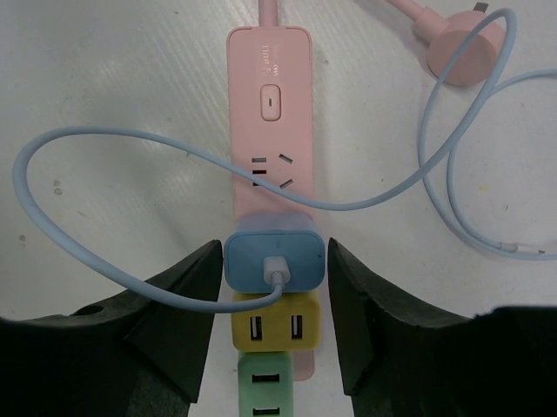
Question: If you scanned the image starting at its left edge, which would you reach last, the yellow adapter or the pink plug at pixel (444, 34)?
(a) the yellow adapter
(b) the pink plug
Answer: b

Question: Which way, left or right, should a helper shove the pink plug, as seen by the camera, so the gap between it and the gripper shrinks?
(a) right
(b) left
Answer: b

